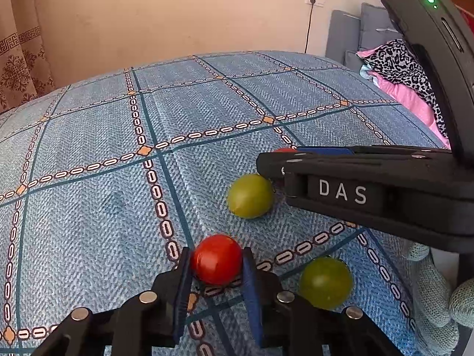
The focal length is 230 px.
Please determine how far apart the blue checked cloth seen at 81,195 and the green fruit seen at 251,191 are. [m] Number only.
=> 0.13
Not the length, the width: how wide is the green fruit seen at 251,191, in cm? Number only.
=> 3
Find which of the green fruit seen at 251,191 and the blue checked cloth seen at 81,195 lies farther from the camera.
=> blue checked cloth
